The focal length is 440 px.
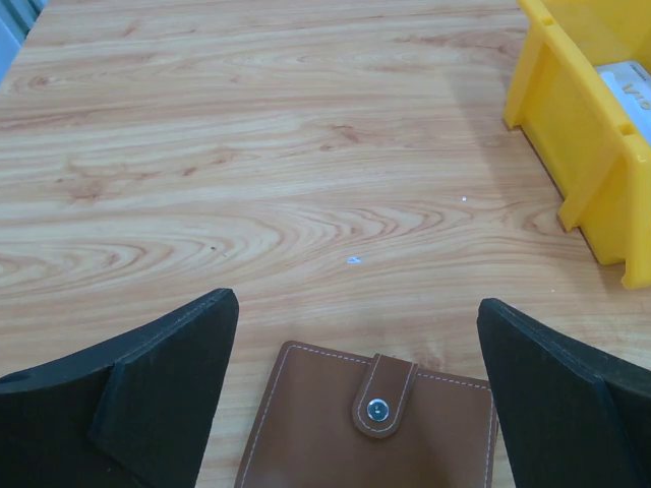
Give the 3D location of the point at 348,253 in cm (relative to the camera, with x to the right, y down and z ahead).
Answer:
(1.4, 0.6, 26.1)

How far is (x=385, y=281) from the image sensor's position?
24.9cm

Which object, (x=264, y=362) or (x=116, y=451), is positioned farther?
(x=264, y=362)

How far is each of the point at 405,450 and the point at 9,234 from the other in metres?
0.278

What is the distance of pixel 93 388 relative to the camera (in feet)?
0.256

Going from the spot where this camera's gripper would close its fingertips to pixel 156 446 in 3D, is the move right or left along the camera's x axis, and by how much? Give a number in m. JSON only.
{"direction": "left", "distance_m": 0.047}

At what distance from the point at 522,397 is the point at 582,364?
0.087 ft

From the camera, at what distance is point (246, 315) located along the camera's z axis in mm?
245

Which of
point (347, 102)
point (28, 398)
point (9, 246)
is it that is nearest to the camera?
point (28, 398)

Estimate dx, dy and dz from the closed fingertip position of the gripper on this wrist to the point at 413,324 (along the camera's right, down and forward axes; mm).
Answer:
(39, 23, 84)

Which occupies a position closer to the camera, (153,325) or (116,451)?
(116,451)

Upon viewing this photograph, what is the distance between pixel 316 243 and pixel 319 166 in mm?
62

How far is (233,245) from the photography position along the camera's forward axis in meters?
0.272

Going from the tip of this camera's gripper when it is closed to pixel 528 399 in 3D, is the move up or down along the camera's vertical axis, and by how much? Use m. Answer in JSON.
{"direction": "down", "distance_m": 0.018}

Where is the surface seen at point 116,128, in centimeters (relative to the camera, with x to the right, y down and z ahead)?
(-15.7, -8.7, 34.1)

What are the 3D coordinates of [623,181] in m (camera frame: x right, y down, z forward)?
(0.142, -0.030, 0.199)

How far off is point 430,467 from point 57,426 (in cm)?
15.3

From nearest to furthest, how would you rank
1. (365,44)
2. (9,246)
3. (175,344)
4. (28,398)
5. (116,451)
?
(28,398) → (116,451) → (175,344) → (9,246) → (365,44)

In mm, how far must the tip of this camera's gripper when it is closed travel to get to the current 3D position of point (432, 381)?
76

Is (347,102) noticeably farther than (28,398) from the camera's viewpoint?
Yes

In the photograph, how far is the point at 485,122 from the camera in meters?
0.310

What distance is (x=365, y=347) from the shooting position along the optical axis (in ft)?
0.749

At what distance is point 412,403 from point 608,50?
0.283 metres

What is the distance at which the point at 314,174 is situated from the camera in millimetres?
297

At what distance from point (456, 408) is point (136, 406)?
143mm

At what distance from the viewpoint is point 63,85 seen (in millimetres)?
375

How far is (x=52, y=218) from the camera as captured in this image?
0.298m
